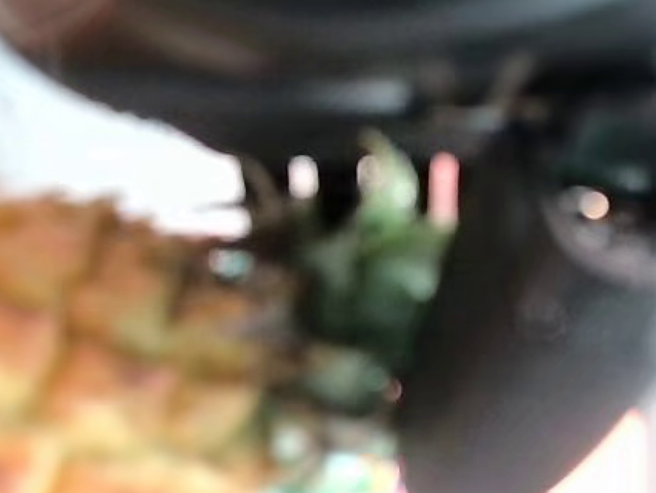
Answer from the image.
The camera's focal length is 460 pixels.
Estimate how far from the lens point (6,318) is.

about 8.1 cm

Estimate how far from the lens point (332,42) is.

about 6.4 cm

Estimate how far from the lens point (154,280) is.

about 9.6 cm

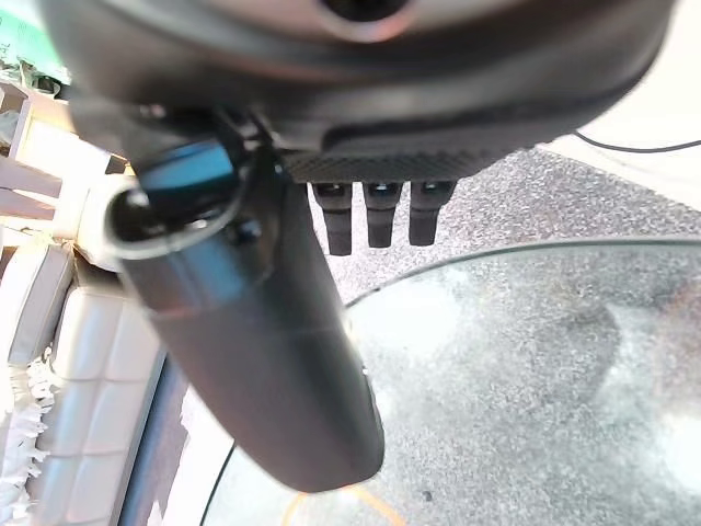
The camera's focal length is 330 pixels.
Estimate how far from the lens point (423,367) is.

about 46.0 cm

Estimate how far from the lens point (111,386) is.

about 87.2 cm

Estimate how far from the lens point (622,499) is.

about 29.6 cm

